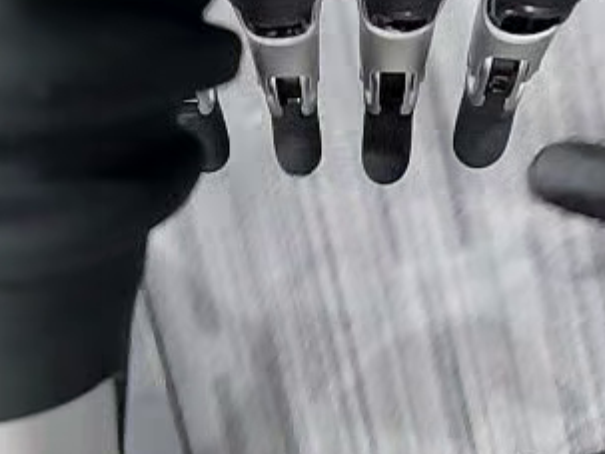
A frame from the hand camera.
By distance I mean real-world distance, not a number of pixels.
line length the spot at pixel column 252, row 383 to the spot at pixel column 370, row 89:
21 inches
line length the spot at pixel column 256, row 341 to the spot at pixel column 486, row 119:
20 inches
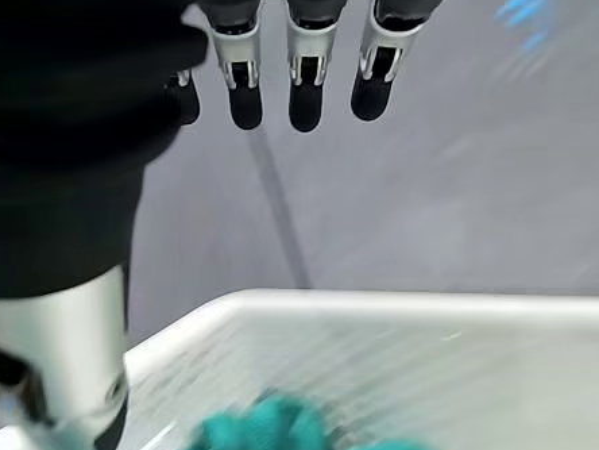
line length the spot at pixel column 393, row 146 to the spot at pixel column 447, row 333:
11 inches
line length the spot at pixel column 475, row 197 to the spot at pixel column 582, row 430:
10 inches
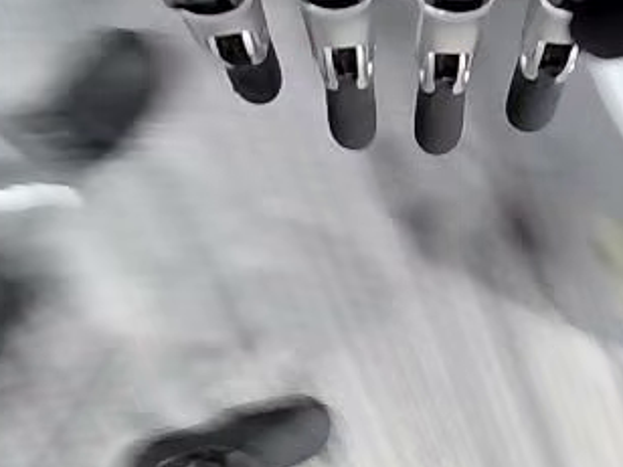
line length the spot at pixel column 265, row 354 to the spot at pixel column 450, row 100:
17 inches
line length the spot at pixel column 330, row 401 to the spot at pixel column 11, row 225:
12 inches
